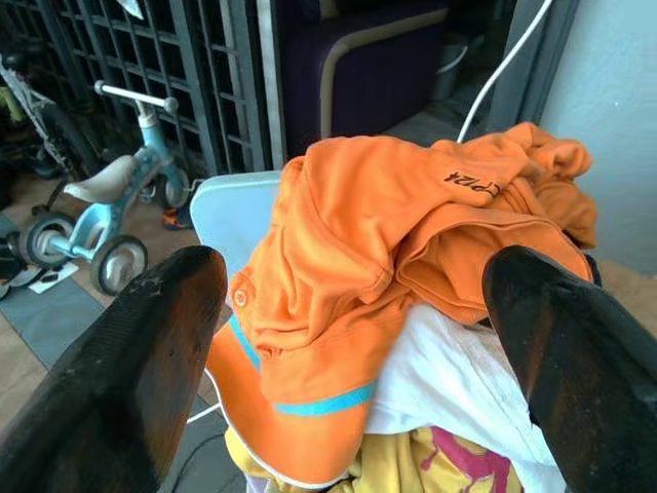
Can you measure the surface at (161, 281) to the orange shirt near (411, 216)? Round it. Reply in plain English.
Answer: Just about 18 cm.
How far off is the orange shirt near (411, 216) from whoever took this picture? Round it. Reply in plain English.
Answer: It's 24 cm away.
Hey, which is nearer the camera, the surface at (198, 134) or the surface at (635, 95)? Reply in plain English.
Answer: The surface at (635, 95) is closer to the camera.
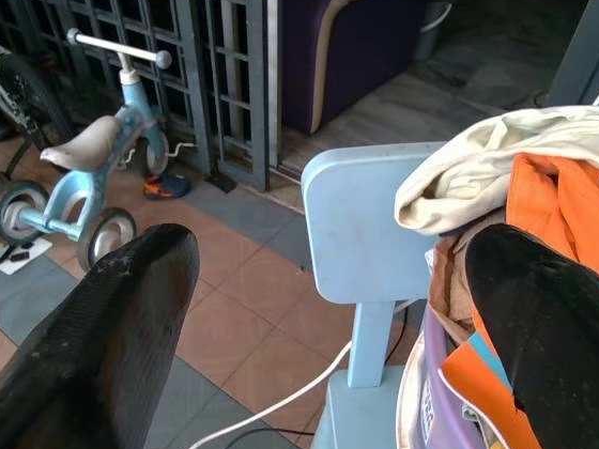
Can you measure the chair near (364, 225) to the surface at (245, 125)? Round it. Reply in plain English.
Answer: Just about 96 cm.
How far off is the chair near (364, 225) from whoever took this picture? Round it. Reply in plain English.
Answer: It's 45 cm away.
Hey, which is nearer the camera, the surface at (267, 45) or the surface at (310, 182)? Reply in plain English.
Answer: The surface at (310, 182) is closer to the camera.
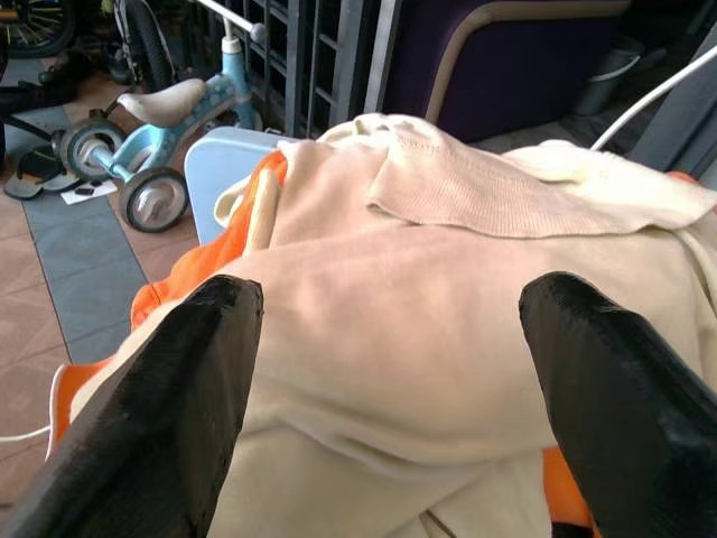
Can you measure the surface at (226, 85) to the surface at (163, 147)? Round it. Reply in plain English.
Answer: Just about 25 cm.
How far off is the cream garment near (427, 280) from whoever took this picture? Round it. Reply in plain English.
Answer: It's 15 cm away.
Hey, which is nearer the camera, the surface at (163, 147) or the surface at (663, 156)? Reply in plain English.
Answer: The surface at (663, 156) is closer to the camera.
